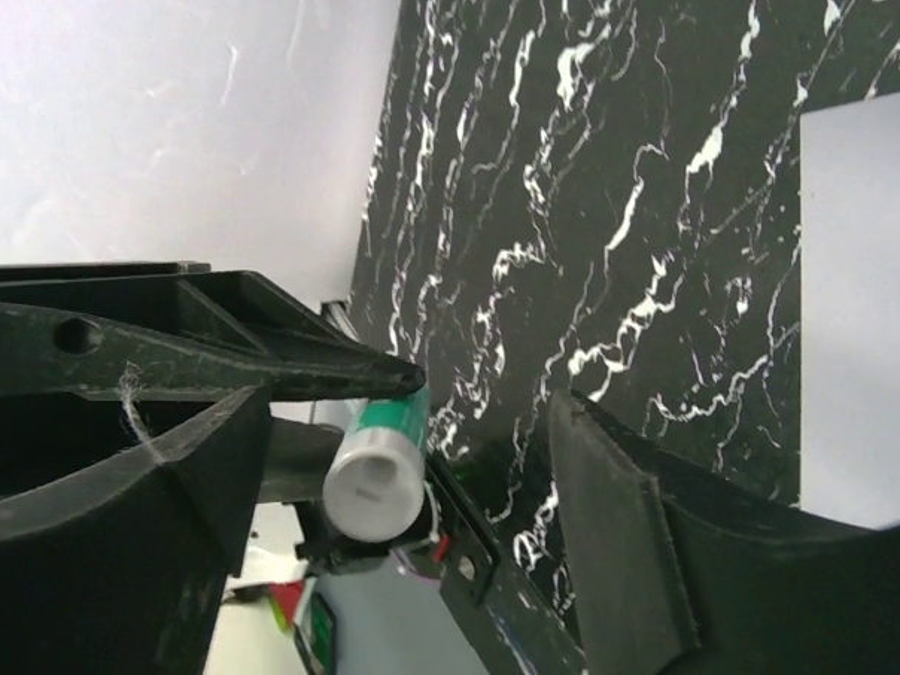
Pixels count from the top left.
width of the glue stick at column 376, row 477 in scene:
2.0 cm
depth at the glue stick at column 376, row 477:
14.2 cm
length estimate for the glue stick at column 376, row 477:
3.3 cm
